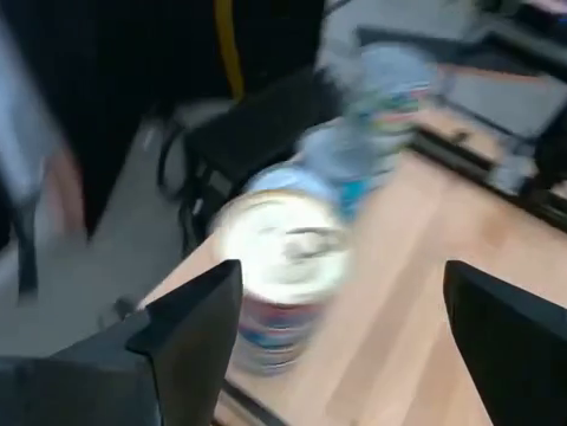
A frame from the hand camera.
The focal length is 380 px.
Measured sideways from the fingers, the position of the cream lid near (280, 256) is 1.3 inches left.
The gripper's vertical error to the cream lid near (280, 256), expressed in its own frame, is 3.2 inches down.
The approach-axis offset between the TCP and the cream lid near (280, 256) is 7.4 inches.
